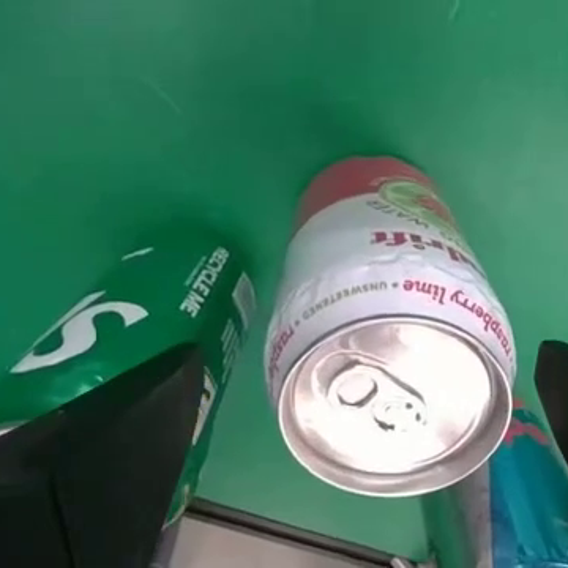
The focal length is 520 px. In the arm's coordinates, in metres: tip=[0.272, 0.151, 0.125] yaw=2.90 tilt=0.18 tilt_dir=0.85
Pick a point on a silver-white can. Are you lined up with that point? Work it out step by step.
Silver-white can: pixel (390, 341)
Going straight down, the gripper lands at: (382, 344)
Offset right in the picture ≈ 0.002 m
Offset up in the picture ≈ 0.000 m
Picture right, in the arm's axes = (cos(yaw), sin(yaw)) = (cos(2.90), sin(2.90)) = (-0.971, 0.239)
Picture up, in the arm's axes = (-sin(yaw), cos(yaw)) = (-0.239, -0.971)
Move = offset right × picture right + offset up × picture up = 0.002 × (-0.971, 0.239) + 0.000 × (-0.239, -0.971) = (-0.002, 0.000) m
Goal = tip + move = (0.272, 0.151) + (-0.002, 0.000) = (0.270, 0.151) m
Distance to move = √((-0.002)² + 0.000²) = 0.002 m
Lined up (within 0.02 m)? 0.002 < 0.02, so yes
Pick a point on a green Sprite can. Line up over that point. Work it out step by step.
Green Sprite can: pixel (172, 297)
Going straight down, the gripper lands at: (382, 344)
Offset right in the picture ≈ -0.069 m
Offset up in the picture ≈ -0.020 m (measured parallel to the ground, though from here the point appears above the landing spot)
Picture right, in the arm's axes = (cos(yaw), sin(yaw)) = (cos(2.90), sin(2.90)) = (-0.971, 0.239)
Picture up, in the arm's axes = (-sin(yaw), cos(yaw)) = (-0.239, -0.971)
Move = offset right × picture right + offset up × picture up = -0.069 × (-0.971, 0.239) + (-0.020) × (-0.239, -0.971) = (0.072, 0.003) m
Goal = tip + move = (0.272, 0.151) + (0.072, 0.003) = (0.344, 0.154) m
Distance to move = √(0.072² + 0.003²) = 0.072 m
Lined up before moving (within 0.02 m)? 0.072 ≥ 0.02, so no
